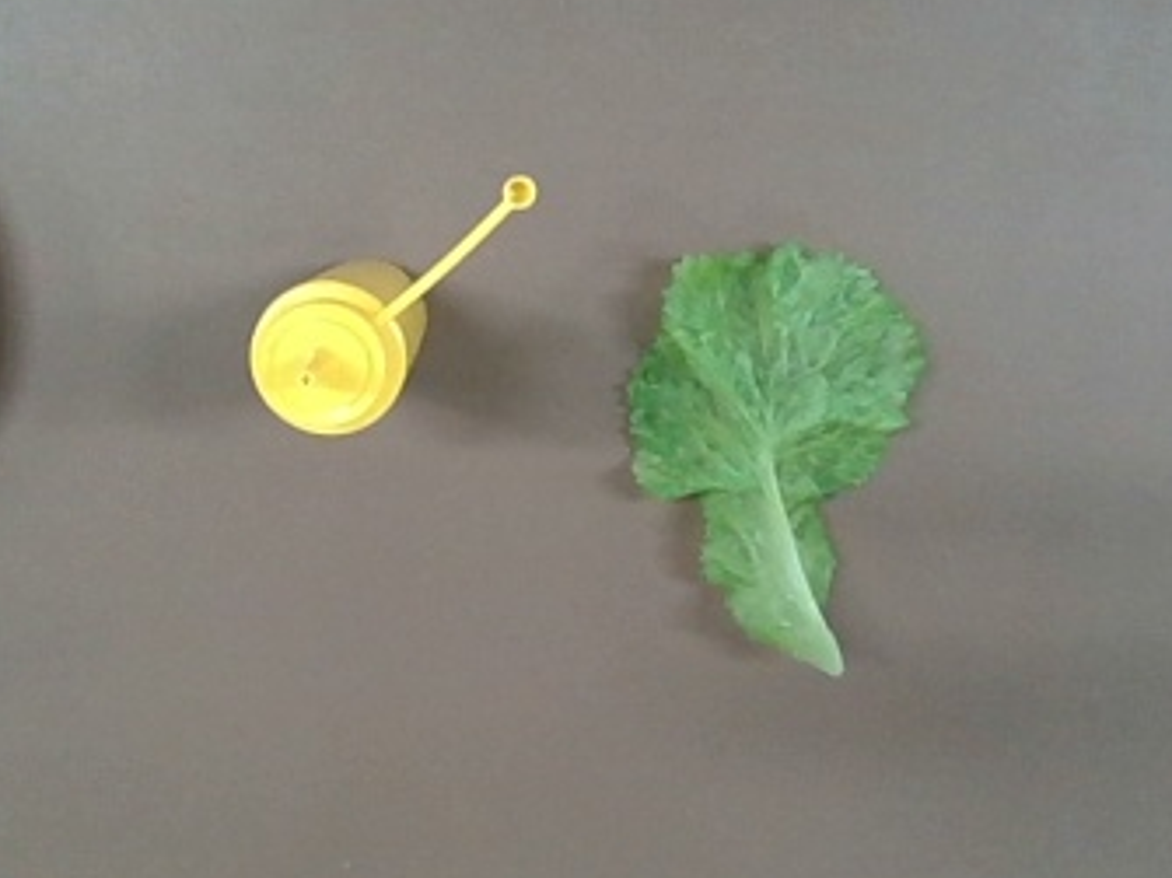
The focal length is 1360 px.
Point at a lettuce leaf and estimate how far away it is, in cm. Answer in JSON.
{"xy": [778, 376], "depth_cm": 53.8}
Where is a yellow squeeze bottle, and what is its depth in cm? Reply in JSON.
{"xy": [344, 334], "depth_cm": 40.1}
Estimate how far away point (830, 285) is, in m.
0.540
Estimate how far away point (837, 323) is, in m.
0.541
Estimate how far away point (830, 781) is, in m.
0.593
